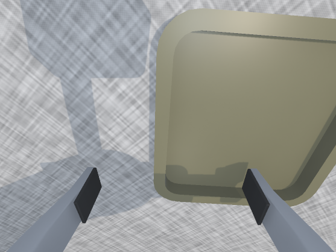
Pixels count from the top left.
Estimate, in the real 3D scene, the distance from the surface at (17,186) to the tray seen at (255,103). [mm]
Best guess: 172 millimeters.
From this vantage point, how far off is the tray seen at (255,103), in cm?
Looks like 9.0 centimeters.
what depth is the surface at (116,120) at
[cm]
Roughly 10.1 centimeters from the viewpoint.
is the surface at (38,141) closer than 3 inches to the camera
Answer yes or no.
no
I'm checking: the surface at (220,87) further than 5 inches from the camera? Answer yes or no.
no
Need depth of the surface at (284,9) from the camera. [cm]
Depth: 7.3 centimeters.
